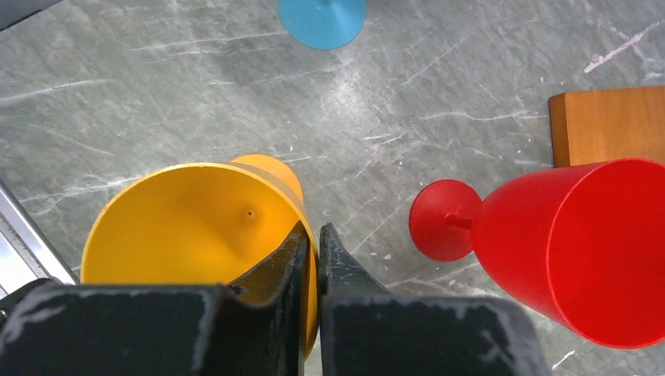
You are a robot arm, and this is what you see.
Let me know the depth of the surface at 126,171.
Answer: 26.0 cm.
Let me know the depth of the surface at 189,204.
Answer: 16.6 cm.
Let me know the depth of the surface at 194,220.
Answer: 17.2 cm.
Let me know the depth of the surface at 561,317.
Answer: 14.2 cm.
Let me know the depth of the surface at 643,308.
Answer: 16.1 cm.
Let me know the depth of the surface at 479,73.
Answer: 31.2 cm.
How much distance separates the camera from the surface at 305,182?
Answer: 28.4 cm.
